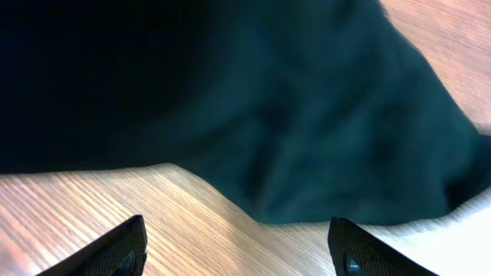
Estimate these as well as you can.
Aligning the fingers with the black fabric at column 275, row 94, as seen in the wrist camera, takes a vertical move of 0.8 inches up.
The camera is separated from the black fabric at column 275, row 94 by 7.6 inches.
For the fingers to line up with the black fabric at column 275, row 94, the hand should shift 0.9 inches to the right.
